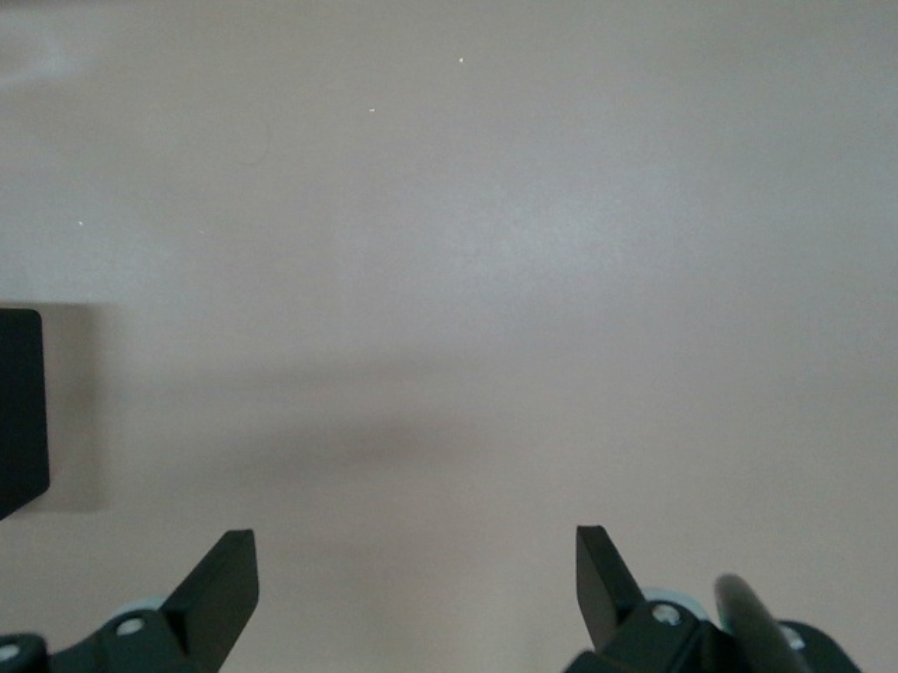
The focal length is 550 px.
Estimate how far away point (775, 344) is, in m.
0.634
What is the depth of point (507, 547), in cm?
66.1
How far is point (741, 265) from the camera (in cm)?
62.7
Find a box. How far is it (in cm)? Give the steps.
Pixel: (21, 407)
Endpoints: (25, 309), (25, 505)
Size in pixels = 505 - 309 = 196 px
Real size ≈ 22.5 cm
Distance = focal length × real size / size in pixels = 550 × 22.5 / 196 = 63.1 cm
